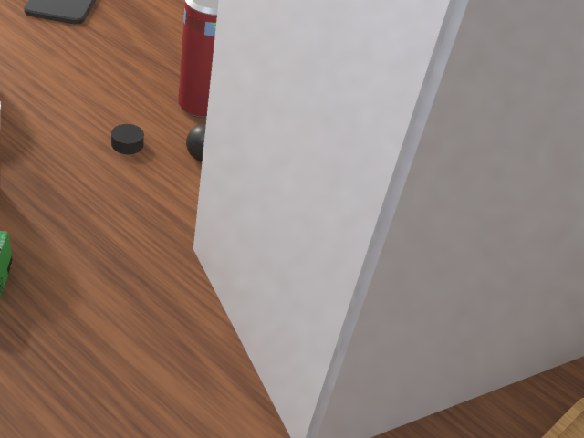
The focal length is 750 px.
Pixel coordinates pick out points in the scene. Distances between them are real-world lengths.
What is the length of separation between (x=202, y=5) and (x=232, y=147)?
9.96 inches

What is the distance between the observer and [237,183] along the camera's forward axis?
55.7cm

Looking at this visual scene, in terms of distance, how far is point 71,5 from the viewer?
946mm

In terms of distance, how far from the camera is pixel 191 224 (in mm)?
710

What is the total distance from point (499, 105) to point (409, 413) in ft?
0.982

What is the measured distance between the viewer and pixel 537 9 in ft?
1.063

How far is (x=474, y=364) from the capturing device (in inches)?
22.38

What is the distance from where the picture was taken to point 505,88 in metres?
0.352

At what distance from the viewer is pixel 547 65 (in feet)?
1.162

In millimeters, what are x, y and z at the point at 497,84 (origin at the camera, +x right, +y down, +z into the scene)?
(95, -62, 347)

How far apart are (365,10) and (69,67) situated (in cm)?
58.4

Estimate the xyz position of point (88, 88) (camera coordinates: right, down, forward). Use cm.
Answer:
(-22.7, -14.5, 83.9)

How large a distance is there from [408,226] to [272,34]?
150 mm

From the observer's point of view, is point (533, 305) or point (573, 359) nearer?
point (533, 305)

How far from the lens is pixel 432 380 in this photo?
0.553 meters

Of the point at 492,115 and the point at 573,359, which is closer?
the point at 492,115

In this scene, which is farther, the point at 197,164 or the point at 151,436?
the point at 197,164

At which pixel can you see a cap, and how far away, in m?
[127,139], 0.764 m
